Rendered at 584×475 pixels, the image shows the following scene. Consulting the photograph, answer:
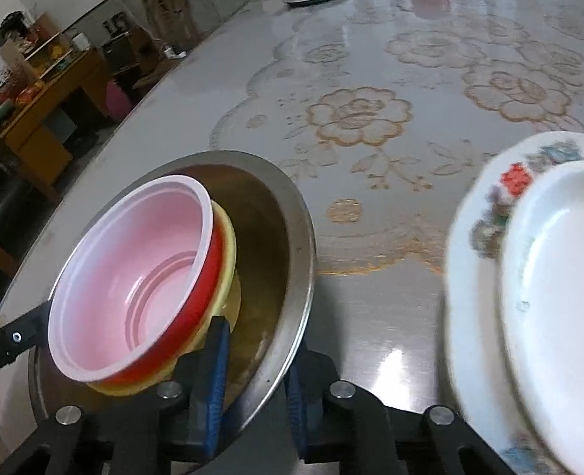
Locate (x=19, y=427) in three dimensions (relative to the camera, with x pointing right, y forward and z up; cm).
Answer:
(-21.2, 16.2, -15.5)

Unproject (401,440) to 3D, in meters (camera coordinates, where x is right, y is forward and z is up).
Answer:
(0.027, 0.064, -0.047)

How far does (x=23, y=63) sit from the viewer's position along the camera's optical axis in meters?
1.745

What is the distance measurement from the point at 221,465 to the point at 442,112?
274 millimetres

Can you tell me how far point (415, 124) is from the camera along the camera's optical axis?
0.743ft

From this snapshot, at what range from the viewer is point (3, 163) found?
176.7 cm

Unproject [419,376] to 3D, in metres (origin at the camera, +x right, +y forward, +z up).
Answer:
(0.059, 0.132, -0.062)

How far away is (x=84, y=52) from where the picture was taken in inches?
80.79

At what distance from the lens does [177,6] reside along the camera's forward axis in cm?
167.5

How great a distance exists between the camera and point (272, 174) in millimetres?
140

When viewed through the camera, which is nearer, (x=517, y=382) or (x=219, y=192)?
(x=517, y=382)

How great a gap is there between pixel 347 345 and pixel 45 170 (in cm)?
265.5

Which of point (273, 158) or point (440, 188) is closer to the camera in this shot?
point (440, 188)

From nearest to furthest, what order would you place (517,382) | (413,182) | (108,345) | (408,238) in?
(517,382) → (108,345) → (408,238) → (413,182)

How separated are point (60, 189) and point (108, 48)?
1.194m

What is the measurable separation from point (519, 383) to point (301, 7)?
2.032ft

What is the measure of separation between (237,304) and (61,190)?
2697 mm

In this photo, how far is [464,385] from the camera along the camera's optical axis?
8.9cm

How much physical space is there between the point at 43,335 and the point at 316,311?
154 millimetres

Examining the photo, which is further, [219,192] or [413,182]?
[413,182]

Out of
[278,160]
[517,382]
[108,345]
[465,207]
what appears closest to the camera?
[517,382]

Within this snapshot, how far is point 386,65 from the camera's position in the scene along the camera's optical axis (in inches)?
11.35

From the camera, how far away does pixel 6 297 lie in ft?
0.866
